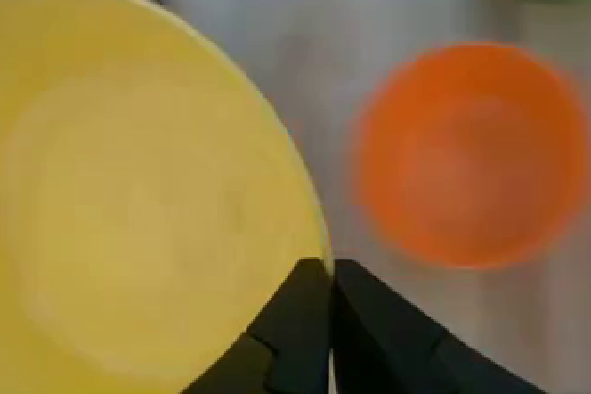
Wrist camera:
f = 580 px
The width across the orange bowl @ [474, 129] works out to 13 cm.
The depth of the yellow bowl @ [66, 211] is 16 cm.
